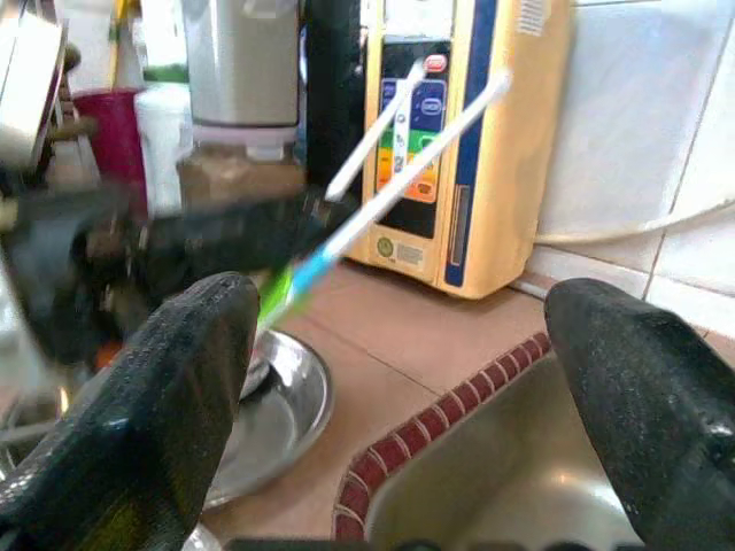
What's the camera depth reading for the bowl at (x=286, y=409)?
(a) 276 millimeters (b) 107 millimeters (c) 444 millimeters (d) 172 millimeters
(a)
Figure out whether the point at (x=249, y=470) or the point at (x=673, y=410) is nearer the camera.
(a) the point at (x=249, y=470) (b) the point at (x=673, y=410)
(b)
So how far away from us is the point at (x=495, y=52) in this picture?
(a) 200 millimeters (b) 542 millimeters (c) 329 millimeters
(c)
Work out how far the point at (x=261, y=29) is from the camera's viewpoint.
(a) 840 millimeters (b) 1624 millimeters (c) 434 millimeters
(c)
Say which is more distant from the camera: the point at (x=207, y=157) or the point at (x=519, y=534).
(a) the point at (x=207, y=157) (b) the point at (x=519, y=534)
(a)
i need the depth for the point at (x=528, y=472)
(a) 206 millimeters (b) 385 millimeters
(b)
